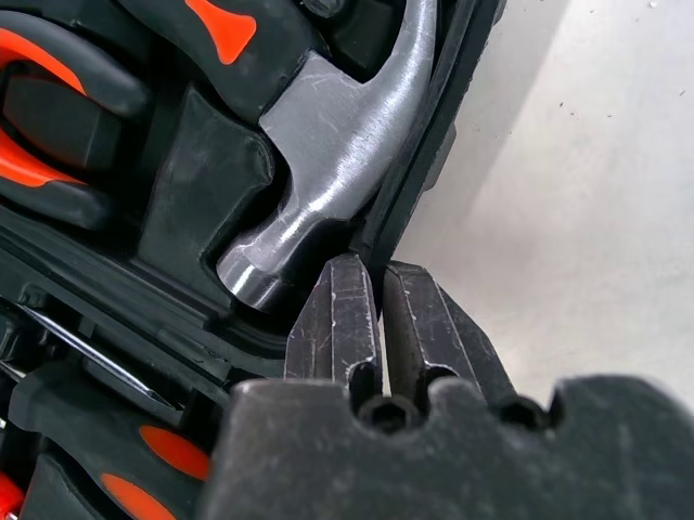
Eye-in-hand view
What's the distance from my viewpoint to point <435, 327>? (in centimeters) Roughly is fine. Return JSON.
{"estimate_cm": 6}
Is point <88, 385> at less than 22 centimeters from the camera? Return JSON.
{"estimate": true}
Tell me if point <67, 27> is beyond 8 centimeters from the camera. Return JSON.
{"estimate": true}
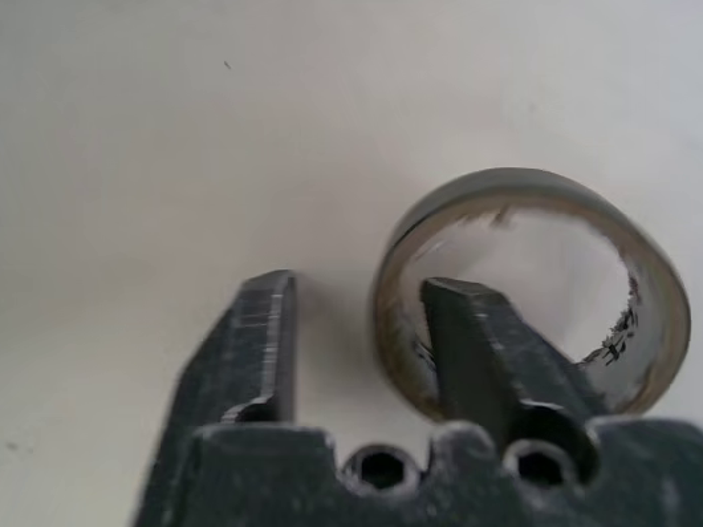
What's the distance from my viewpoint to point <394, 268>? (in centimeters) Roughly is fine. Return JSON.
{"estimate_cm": 10}
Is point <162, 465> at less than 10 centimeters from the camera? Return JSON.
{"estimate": true}
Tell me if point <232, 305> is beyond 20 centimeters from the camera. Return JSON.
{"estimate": false}
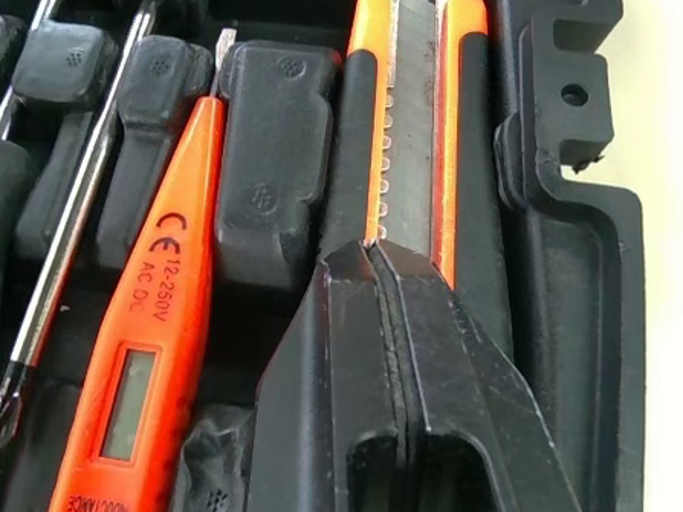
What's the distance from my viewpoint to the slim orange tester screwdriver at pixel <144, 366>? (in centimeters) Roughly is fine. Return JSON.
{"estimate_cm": 9}
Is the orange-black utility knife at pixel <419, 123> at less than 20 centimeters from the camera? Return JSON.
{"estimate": true}
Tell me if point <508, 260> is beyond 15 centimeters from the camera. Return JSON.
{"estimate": false}
